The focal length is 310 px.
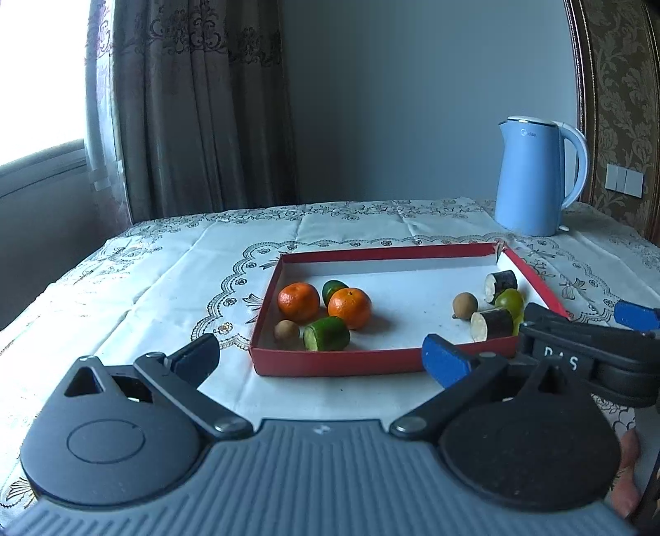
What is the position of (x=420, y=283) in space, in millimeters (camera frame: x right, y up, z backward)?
(123, -27, -368)

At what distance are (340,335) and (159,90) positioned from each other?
33.33 inches

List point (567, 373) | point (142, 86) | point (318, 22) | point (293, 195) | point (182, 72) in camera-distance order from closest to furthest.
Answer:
point (567, 373)
point (142, 86)
point (182, 72)
point (318, 22)
point (293, 195)

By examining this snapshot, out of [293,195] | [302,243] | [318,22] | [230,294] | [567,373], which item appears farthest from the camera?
[293,195]

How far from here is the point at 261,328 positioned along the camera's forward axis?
0.28 metres

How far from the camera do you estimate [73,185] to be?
67.6 centimetres

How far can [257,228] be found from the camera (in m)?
0.60

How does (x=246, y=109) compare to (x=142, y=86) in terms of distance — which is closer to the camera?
(x=142, y=86)

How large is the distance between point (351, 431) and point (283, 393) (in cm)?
19.4

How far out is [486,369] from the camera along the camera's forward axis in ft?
0.27

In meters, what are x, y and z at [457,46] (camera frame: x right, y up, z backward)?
(0.517, 0.817, -0.871)

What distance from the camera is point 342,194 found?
136.0 centimetres

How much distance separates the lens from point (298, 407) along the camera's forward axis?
222mm

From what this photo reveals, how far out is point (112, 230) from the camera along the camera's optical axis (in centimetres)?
75.9

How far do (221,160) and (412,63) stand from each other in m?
0.82

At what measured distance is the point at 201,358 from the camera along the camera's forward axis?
0.382 ft

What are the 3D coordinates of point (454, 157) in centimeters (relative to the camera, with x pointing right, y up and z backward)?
(52.6, 41.5, -109.2)

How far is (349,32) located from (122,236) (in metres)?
1.15

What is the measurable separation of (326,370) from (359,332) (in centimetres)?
6.9

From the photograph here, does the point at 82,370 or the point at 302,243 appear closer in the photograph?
the point at 82,370

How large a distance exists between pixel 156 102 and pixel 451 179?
109.4 centimetres

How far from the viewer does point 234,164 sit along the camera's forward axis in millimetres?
1045

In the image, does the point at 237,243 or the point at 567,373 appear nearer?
the point at 567,373
